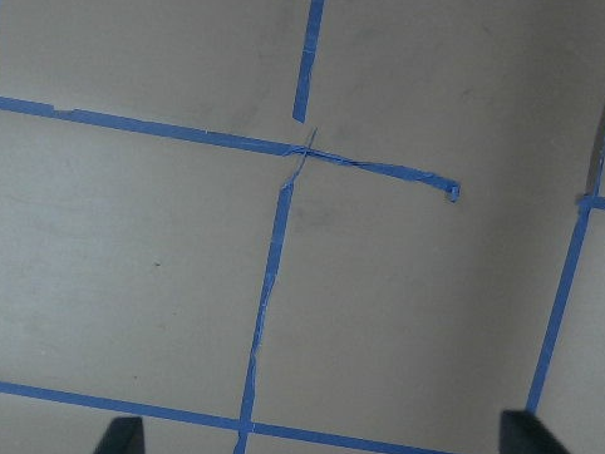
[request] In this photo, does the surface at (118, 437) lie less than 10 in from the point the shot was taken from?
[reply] Yes.
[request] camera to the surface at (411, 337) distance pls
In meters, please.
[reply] 0.490 m.
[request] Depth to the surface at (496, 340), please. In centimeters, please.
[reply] 49.3 cm.
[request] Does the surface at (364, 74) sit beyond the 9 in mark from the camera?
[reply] Yes.
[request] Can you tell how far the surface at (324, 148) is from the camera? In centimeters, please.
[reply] 45.8 cm.
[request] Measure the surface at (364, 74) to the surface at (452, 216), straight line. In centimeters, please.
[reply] 13.2 cm.
